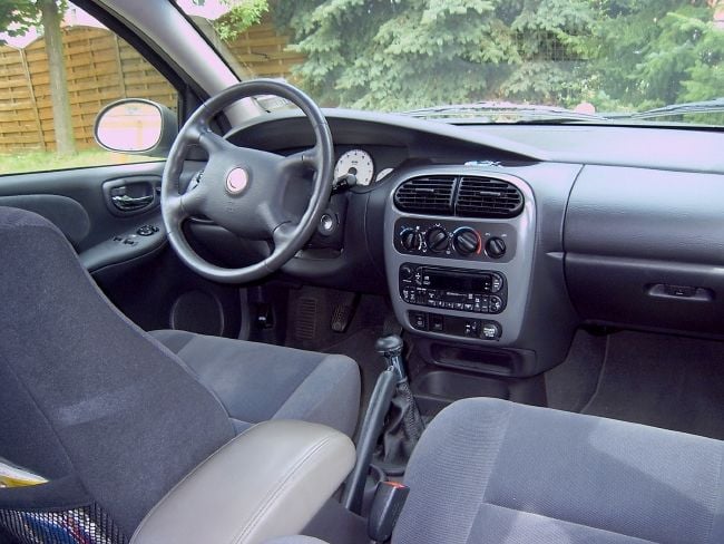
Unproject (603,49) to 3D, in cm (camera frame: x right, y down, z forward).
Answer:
(68, -63, 212)

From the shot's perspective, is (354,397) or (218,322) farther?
(218,322)

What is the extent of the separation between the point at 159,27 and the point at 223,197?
75cm

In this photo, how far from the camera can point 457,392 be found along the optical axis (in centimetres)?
256

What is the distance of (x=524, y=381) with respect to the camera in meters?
2.43

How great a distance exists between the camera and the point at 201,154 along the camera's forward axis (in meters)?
2.89

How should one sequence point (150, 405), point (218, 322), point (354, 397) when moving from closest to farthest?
point (150, 405) < point (354, 397) < point (218, 322)

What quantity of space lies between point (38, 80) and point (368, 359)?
5.23ft

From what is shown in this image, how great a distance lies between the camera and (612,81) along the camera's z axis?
7.08 feet

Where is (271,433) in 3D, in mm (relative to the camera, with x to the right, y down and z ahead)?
(-156, 277, 1292)

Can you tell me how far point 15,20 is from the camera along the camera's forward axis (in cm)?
233

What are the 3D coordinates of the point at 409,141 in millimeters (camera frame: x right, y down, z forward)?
(148, -410, 2357)

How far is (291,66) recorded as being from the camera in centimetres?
272

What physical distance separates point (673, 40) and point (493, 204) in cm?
64

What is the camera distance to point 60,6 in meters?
2.39

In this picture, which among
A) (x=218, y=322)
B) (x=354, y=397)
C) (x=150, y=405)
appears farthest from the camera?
(x=218, y=322)

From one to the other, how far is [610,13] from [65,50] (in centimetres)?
174

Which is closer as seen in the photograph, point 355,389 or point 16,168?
point 355,389

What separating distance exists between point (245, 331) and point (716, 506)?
7.07 ft

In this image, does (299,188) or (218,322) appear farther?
(218,322)

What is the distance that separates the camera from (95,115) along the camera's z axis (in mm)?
2686

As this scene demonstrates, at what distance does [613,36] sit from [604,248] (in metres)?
0.60

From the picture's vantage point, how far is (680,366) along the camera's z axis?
2.54 metres
